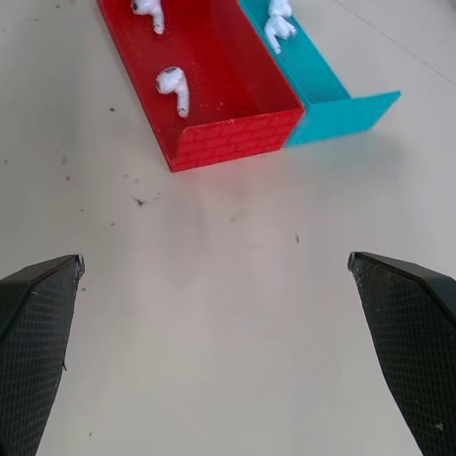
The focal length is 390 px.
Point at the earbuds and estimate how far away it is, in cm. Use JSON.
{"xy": [172, 86], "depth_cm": 26.1}
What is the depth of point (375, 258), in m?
0.093
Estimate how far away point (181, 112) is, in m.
0.263
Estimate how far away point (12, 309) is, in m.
0.068
